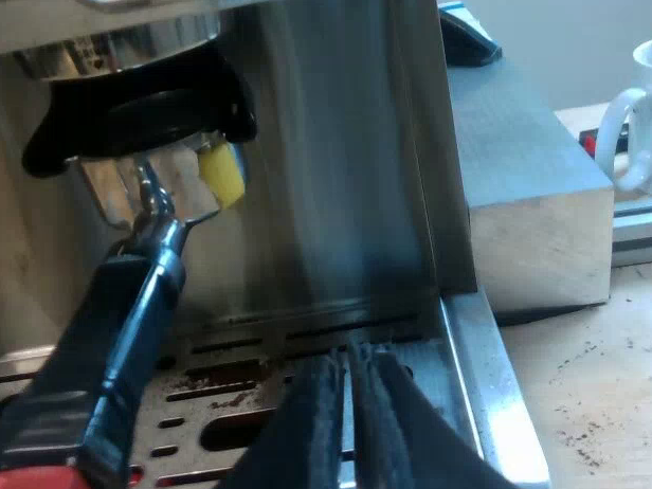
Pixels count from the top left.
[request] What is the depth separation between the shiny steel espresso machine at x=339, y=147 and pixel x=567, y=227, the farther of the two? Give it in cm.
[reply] 5.8
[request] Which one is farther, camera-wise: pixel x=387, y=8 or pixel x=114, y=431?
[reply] pixel x=387, y=8
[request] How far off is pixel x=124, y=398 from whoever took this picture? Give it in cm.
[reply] 16.6
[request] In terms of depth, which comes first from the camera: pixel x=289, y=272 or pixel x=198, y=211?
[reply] pixel x=198, y=211
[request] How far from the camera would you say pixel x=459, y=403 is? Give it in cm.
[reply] 26.3
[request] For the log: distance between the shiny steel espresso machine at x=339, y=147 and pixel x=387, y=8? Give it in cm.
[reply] 6.2
